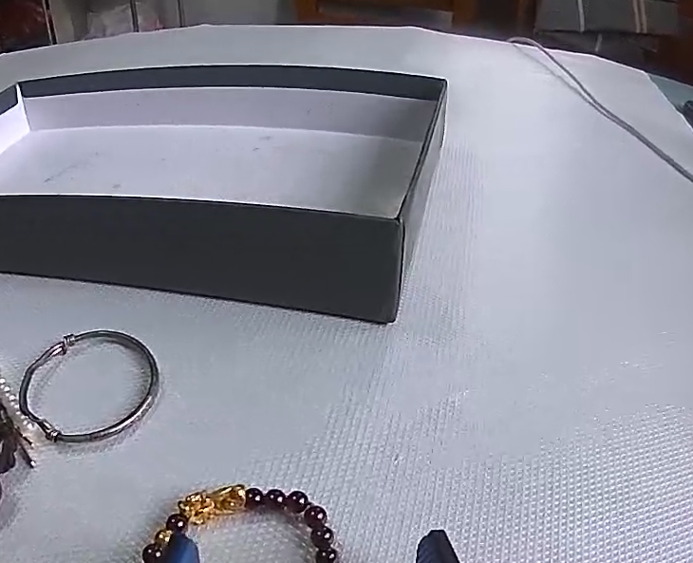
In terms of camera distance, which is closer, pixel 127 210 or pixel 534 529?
pixel 534 529

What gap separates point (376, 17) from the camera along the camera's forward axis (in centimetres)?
121.4

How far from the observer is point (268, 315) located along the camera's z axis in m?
0.205

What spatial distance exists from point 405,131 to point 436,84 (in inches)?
1.32

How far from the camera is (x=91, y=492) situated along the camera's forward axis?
0.469ft

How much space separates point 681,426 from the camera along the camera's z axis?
6.58 inches

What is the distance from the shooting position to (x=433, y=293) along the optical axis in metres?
0.217

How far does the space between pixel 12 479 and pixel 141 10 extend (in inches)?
51.23

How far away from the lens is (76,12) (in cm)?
134.2

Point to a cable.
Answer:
(680, 168)

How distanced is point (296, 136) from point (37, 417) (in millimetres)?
223

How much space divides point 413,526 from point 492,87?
15.04 inches

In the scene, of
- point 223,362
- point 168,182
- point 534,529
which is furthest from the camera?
point 168,182

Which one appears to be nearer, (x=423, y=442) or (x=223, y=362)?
(x=423, y=442)

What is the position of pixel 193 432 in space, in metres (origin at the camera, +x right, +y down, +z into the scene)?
(-0.045, 0.043, 0.161)

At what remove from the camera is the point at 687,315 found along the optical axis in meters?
0.216

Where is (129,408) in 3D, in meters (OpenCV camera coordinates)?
(-0.067, 0.038, 0.168)

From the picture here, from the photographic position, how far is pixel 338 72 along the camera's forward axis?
319mm
